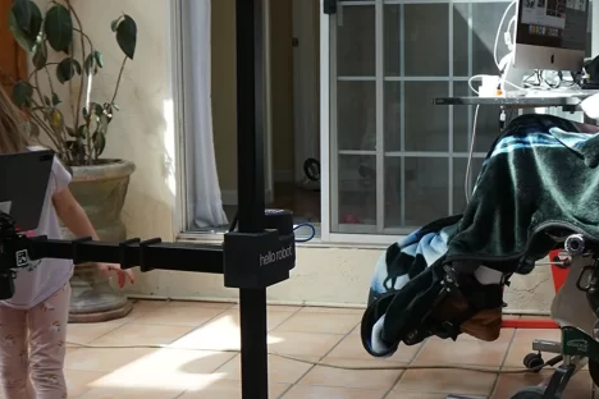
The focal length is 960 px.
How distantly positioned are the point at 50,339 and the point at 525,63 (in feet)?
5.23

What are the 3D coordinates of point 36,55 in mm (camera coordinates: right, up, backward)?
(-980, 541, -3709)

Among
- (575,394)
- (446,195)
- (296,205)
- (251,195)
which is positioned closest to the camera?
(251,195)

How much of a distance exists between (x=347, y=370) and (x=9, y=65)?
1.99 meters

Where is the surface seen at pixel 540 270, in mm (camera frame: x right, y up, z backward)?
(907, -268, -3531)

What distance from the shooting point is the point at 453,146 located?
12.4 ft

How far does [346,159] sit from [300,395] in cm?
143

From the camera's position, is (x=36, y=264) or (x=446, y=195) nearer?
(x=36, y=264)

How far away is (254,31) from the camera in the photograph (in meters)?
1.50

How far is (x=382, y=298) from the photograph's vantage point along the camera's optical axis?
2375 mm

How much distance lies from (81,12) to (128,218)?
876 millimetres

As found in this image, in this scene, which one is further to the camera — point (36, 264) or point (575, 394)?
point (575, 394)

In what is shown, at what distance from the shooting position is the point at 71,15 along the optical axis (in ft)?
13.0

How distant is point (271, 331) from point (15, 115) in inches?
60.8

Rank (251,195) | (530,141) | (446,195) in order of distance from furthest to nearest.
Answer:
(446,195) → (530,141) → (251,195)

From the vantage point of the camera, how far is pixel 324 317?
12.0ft

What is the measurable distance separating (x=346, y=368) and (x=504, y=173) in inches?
45.3

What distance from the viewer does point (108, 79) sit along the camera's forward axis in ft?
13.3

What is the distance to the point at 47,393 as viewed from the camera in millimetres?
2141

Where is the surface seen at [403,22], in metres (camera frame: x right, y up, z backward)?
(0.42, 0.71, -3.79)

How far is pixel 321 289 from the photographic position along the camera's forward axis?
383 cm

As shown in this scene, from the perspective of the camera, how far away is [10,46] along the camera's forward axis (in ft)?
13.2

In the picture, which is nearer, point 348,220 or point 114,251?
point 114,251
